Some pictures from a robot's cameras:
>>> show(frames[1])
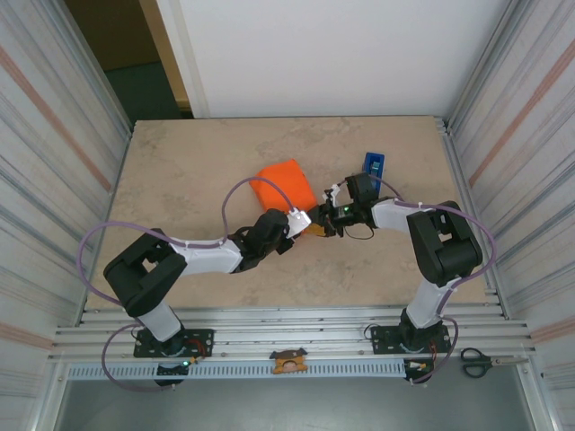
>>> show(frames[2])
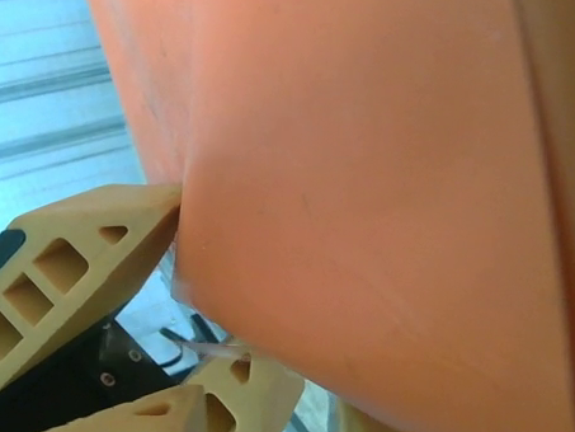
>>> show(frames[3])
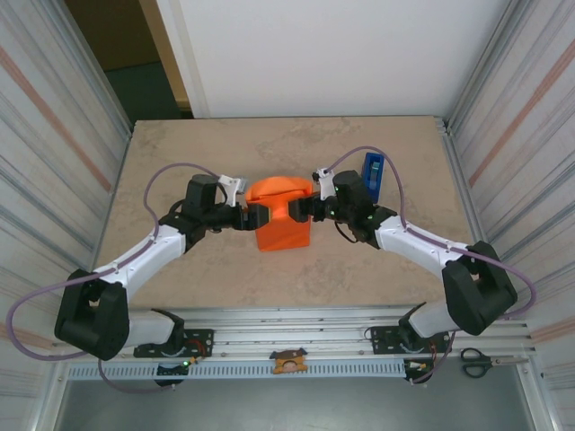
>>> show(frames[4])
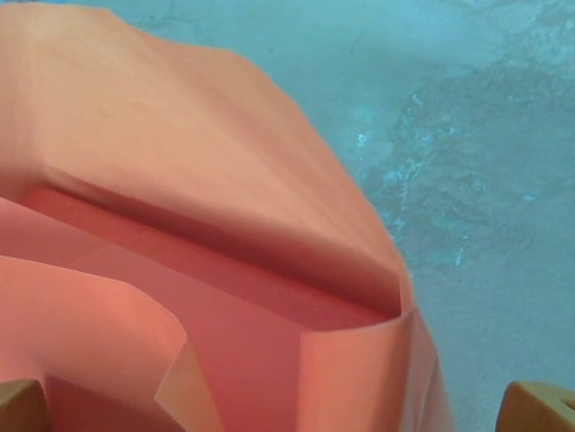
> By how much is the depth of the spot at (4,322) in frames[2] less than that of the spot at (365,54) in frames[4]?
23.9cm
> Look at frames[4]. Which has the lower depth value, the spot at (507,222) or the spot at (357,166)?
the spot at (507,222)
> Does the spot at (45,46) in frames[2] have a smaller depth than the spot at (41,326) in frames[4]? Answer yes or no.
no
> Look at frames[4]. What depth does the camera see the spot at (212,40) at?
44.0cm
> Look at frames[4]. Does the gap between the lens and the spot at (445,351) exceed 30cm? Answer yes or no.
no
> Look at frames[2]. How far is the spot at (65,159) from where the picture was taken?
67.2cm
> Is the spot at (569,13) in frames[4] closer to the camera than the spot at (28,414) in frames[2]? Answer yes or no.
no
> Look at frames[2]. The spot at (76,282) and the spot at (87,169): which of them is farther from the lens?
the spot at (87,169)
